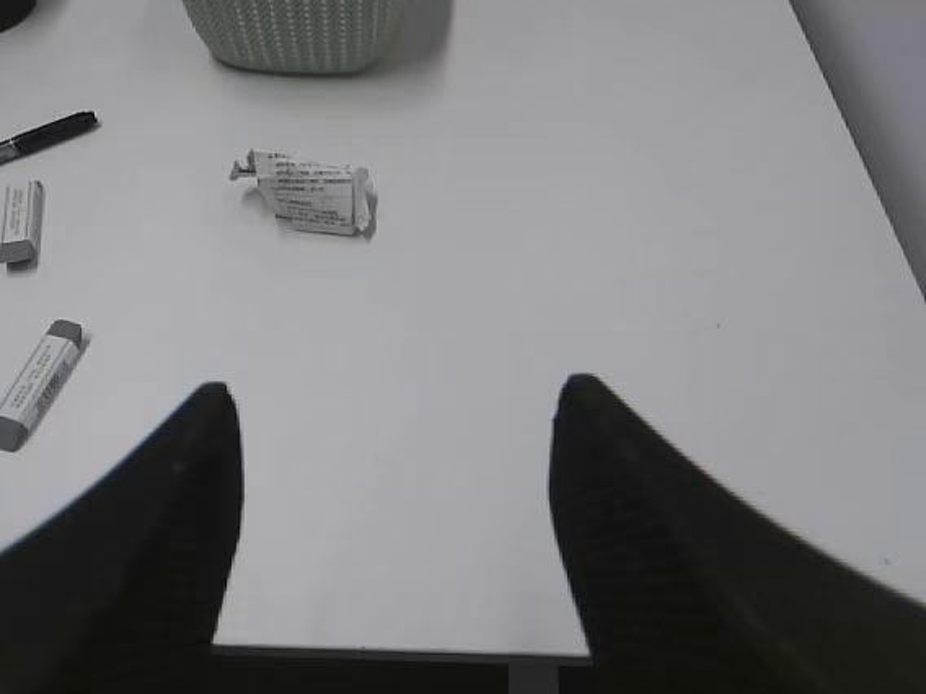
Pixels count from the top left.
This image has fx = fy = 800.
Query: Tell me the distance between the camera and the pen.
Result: Approx. 49.0 cm.
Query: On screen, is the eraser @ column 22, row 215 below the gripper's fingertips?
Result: No.
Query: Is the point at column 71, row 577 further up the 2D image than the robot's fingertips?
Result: No.
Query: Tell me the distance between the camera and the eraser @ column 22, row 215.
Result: Approx. 44.0 cm.
